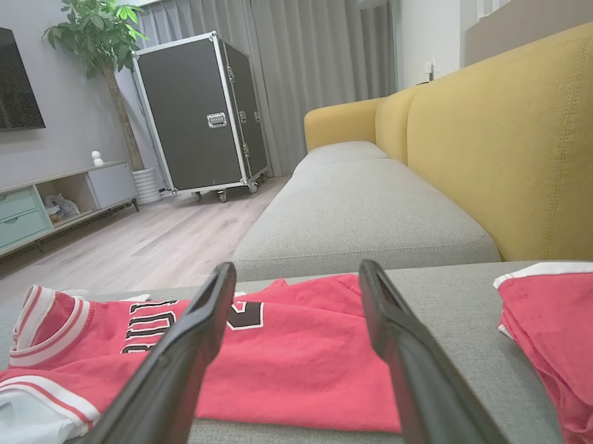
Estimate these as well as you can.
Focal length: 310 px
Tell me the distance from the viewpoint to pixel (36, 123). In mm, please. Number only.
2305

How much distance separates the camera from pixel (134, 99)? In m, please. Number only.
3.524

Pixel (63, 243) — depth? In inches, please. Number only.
89.7

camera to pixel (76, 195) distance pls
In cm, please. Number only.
247.3

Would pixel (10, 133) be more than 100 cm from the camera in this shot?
yes

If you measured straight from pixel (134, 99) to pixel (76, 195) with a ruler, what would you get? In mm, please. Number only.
1578

